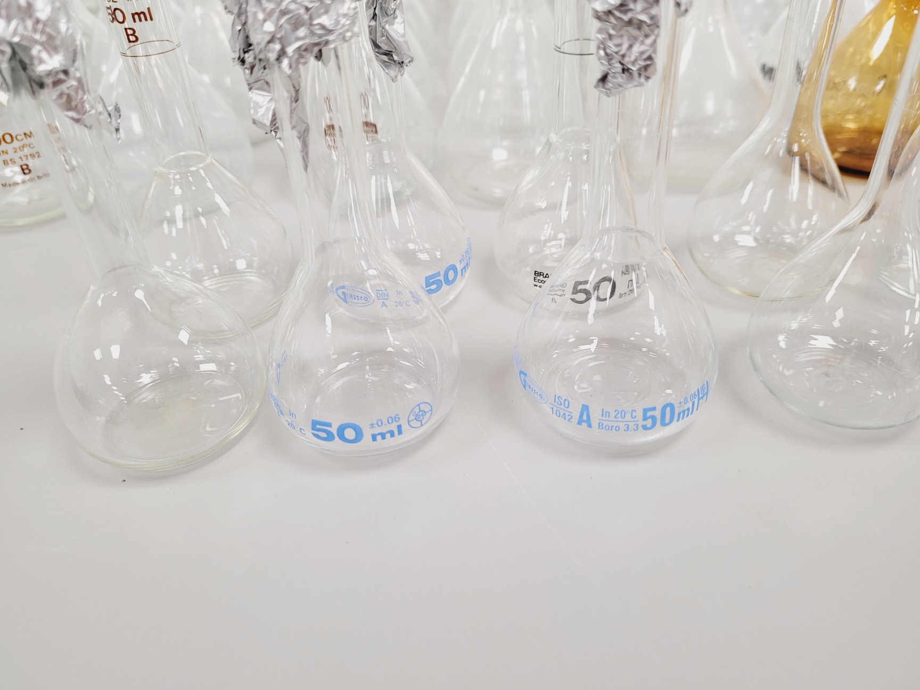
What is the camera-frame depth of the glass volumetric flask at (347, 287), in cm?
14.4
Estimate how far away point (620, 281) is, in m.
0.115
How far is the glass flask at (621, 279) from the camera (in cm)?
13.9
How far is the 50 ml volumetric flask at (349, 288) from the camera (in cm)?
14.4
